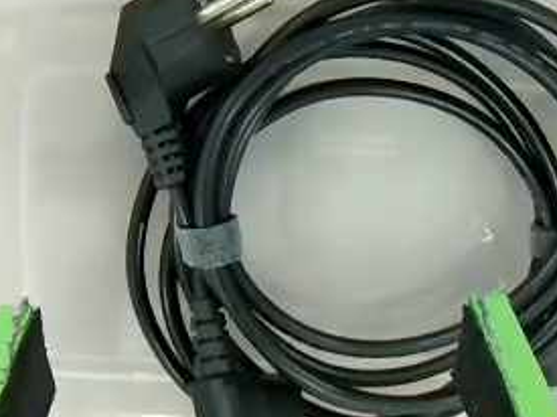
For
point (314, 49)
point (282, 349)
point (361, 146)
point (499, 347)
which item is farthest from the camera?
point (361, 146)

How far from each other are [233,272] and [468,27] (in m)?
0.11

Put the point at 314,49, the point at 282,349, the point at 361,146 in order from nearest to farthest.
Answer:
the point at 314,49 → the point at 282,349 → the point at 361,146

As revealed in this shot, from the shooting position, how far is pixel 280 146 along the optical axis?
0.841ft

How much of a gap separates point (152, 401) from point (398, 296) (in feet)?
0.34

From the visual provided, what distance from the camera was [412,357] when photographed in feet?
0.87

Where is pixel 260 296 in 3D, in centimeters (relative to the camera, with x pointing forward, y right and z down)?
(23.7, -0.6, 2.9)

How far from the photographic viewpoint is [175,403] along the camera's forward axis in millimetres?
277

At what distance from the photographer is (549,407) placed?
109 mm

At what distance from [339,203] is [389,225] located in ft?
0.07

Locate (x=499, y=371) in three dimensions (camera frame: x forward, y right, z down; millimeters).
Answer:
(120, 38, 28)

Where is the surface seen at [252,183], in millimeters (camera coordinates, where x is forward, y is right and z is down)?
(259, -9, -9)

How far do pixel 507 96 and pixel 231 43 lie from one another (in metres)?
0.10

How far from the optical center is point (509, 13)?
21.5cm

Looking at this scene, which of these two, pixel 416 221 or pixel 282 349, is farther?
pixel 416 221

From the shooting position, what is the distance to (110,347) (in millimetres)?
266

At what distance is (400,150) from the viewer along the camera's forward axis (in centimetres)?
26.3

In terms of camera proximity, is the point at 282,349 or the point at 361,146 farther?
the point at 361,146

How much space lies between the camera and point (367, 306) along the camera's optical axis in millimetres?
277

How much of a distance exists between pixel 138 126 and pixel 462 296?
143 millimetres

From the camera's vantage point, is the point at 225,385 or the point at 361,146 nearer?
the point at 225,385

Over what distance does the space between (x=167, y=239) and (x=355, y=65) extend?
0.09 metres

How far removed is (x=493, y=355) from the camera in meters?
0.12
